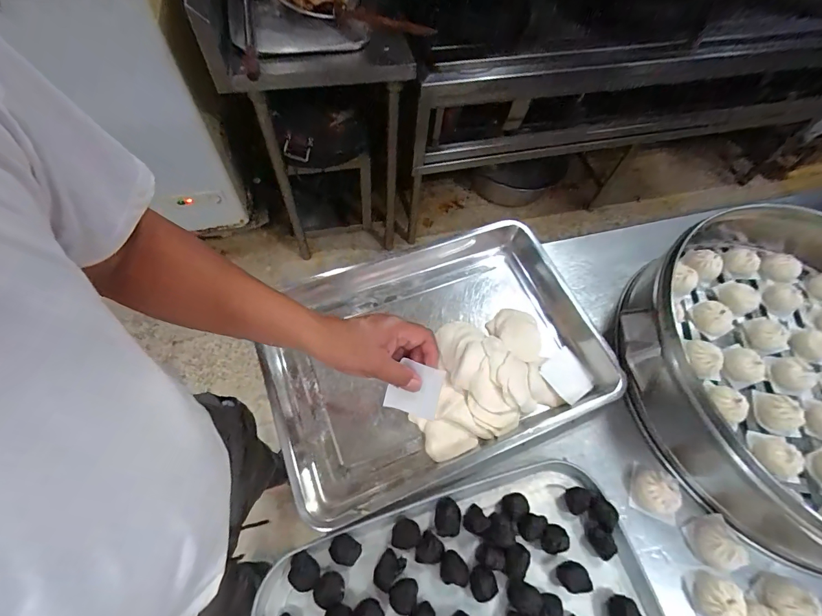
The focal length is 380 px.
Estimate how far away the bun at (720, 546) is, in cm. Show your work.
Endpoints: (694, 518), (735, 570)
Actual size ~ 8.6 cm
Size in the image = sqrt((735 - 694)**2 + (570 - 518)**2) = 66 px
Distance = focal length * actual size / size in the image = 380 * 8.6 / 66 = 49.5 cm
